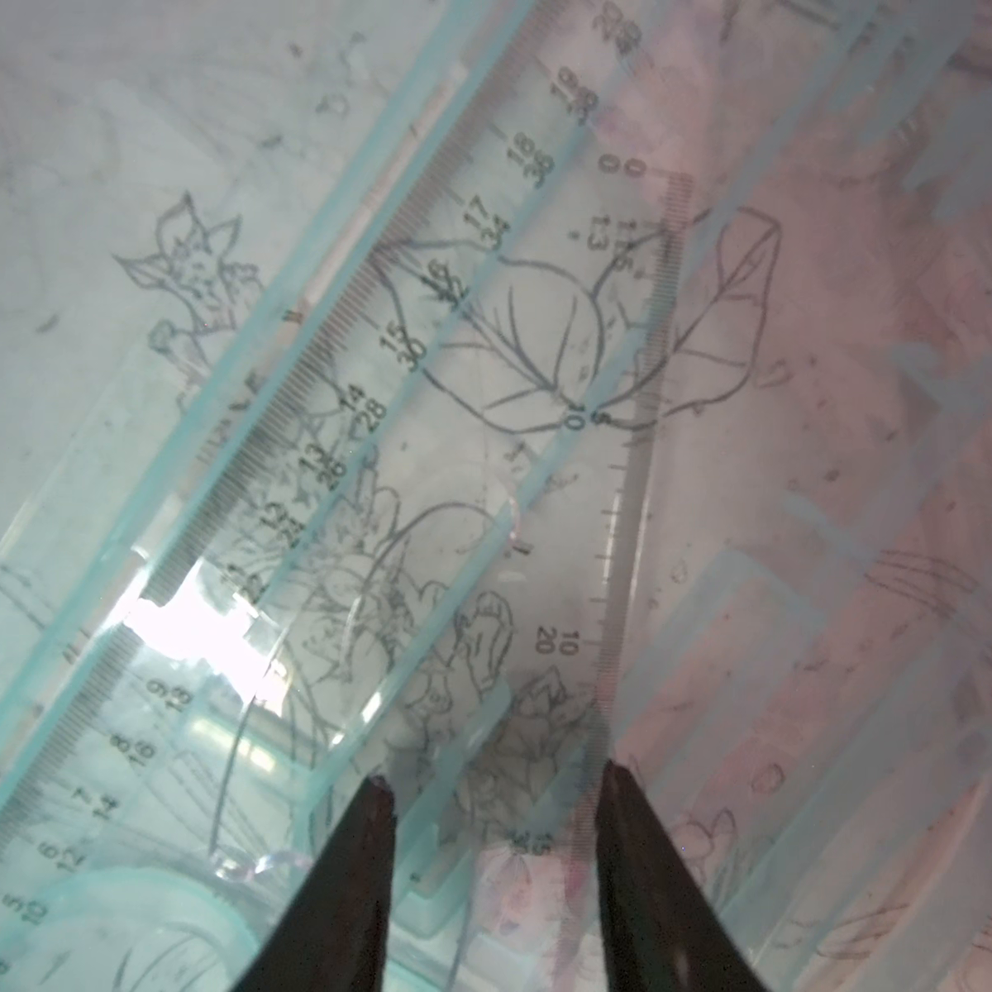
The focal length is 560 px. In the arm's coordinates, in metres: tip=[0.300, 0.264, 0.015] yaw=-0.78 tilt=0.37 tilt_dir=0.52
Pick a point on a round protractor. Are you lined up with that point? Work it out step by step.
Round protractor: pixel (136, 927)
Going straight down, the gripper lands at: (494, 780)
Error right in the image: about -0.064 m
Error up in the image: about -0.024 m
Image right, in the arm's axes = (cos(yaw), sin(yaw)) = (cos(-0.78), sin(-0.78)) = (0.711, -0.703)
Image up, in the arm's axes = (-sin(yaw), cos(yaw)) = (0.703, 0.711)
Move = error right * image right + error up * image up = -0.064 * (0.711, -0.703) + (-0.024) * (0.703, 0.711) = (-0.062, 0.028) m
New position = tip + move = (0.300, 0.264) + (-0.062, 0.028) = (0.238, 0.292) m
Distance to move = sqrt((-0.062)^2 + 0.028^2) = 0.068 m
Lined up (within 0.02 m)? 0.068 >= 0.02, so no
